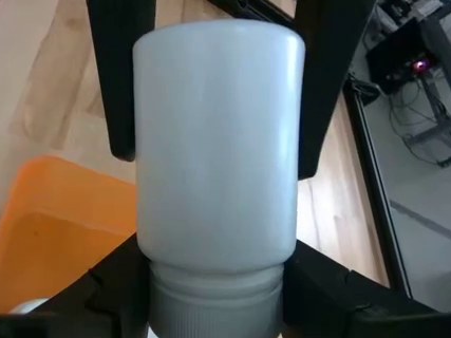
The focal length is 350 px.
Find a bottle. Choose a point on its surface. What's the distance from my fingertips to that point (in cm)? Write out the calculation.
Where the fingertips would meet: pixel (217, 248), depth ≈ 10.9 cm
Bottle: pixel (220, 68), depth ≈ 6.8 cm
Ahead = object depth - fingertip depth = 6.8 - 10.9 = -4.1 cm
Right of the fingertips ≈ -0.3 cm
Down from the fingertips ≈ -4.3 cm
Distance = sqrt(ahead^2 + right^2 + down^2) = sqrt((-4.1)^2 + (-0.3)^2 + (-4.3)^2) = 5.9 cm
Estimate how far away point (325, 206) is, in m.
0.458
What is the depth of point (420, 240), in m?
2.433
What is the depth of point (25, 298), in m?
0.227
